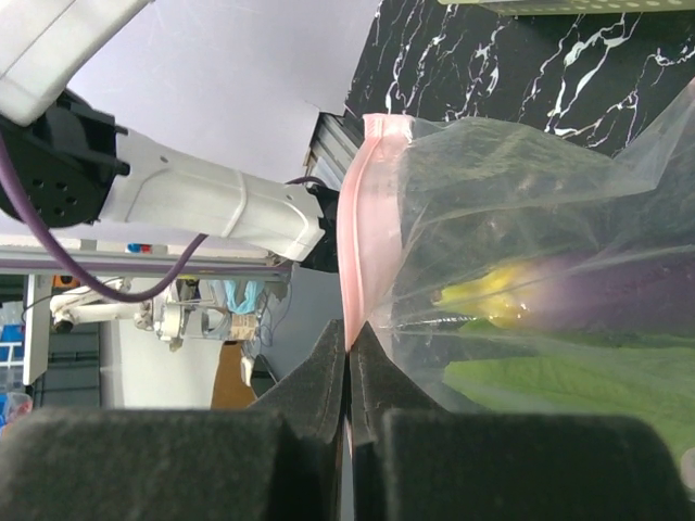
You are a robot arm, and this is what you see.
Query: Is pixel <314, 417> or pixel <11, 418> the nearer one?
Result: Pixel <314, 417>.
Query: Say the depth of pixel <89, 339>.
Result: 259.0 centimeters.
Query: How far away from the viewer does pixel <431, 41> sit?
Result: 55.4 centimeters.
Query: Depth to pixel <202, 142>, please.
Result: 73.1 centimeters.
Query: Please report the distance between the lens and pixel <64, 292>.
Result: 134.0 centimeters.
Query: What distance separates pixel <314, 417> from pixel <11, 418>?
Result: 271.6 centimeters.
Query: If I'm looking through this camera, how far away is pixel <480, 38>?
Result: 48.5 centimeters.
